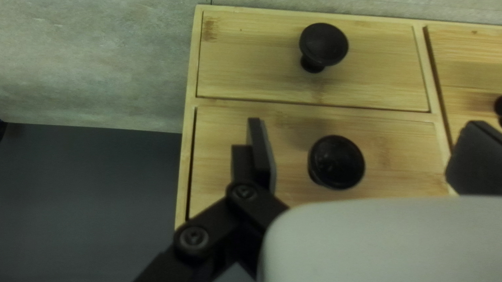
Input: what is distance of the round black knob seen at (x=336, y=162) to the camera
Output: It's 17.6 cm away.
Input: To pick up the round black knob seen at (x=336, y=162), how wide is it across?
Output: About 2.9 cm across.
